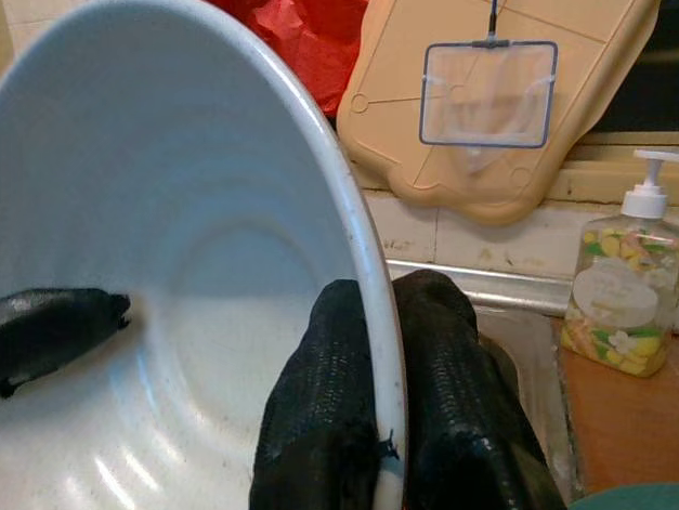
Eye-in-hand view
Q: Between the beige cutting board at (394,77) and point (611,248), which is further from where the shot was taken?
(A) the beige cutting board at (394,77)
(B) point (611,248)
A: A
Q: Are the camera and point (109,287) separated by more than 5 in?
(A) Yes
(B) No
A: A
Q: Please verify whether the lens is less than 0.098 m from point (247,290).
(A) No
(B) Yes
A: A
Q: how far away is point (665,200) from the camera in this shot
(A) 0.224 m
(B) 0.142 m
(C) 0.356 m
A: C
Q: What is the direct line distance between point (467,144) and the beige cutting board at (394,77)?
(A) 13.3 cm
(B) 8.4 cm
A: A
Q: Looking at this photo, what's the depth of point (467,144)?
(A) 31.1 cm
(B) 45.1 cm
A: B
